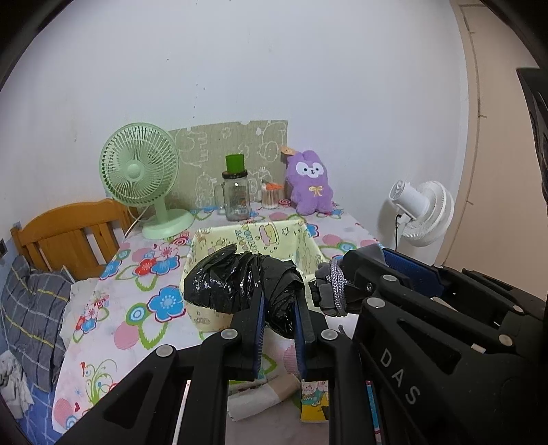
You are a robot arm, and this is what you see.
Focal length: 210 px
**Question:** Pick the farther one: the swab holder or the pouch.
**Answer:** the swab holder

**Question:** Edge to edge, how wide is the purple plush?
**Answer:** 12.5 cm

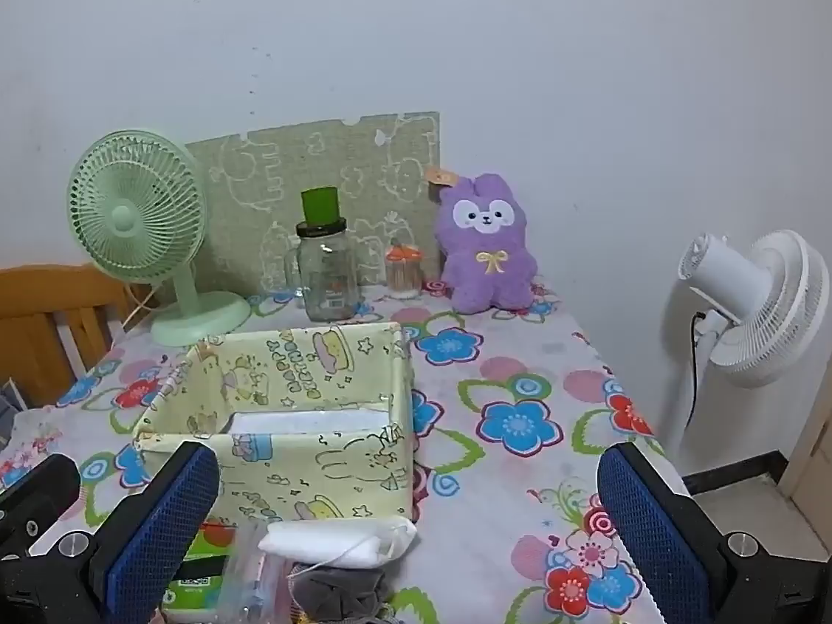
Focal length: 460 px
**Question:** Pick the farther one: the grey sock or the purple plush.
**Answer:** the purple plush

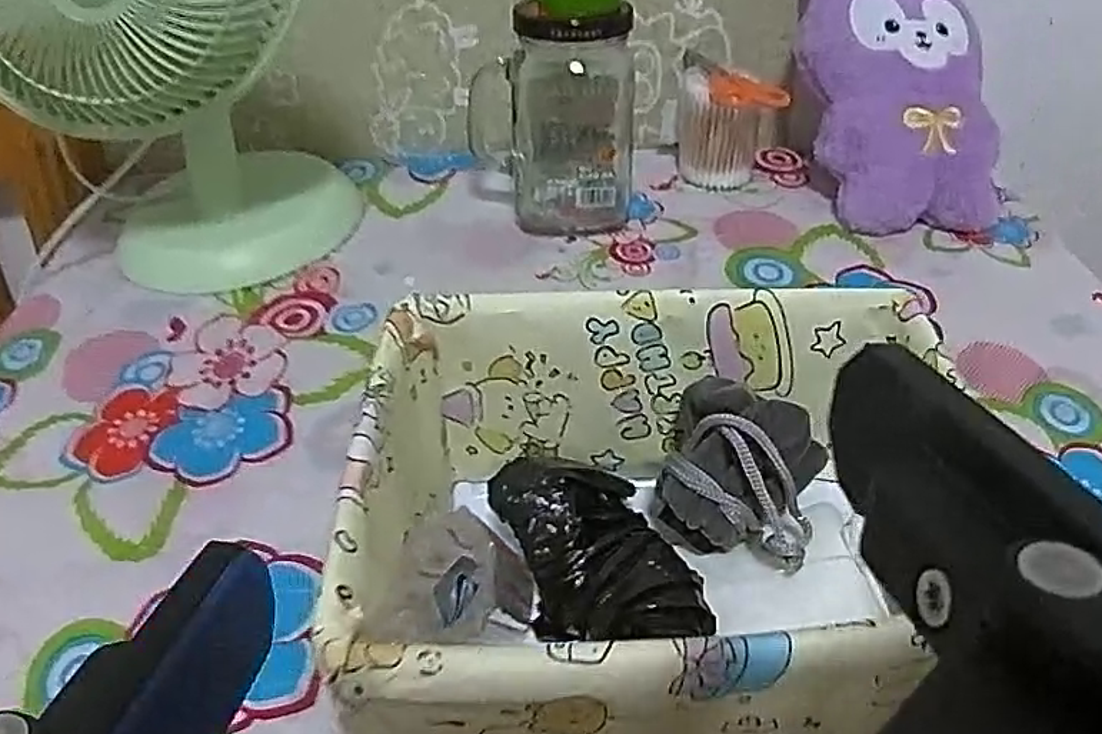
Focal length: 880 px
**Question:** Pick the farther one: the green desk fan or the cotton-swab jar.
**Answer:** the cotton-swab jar

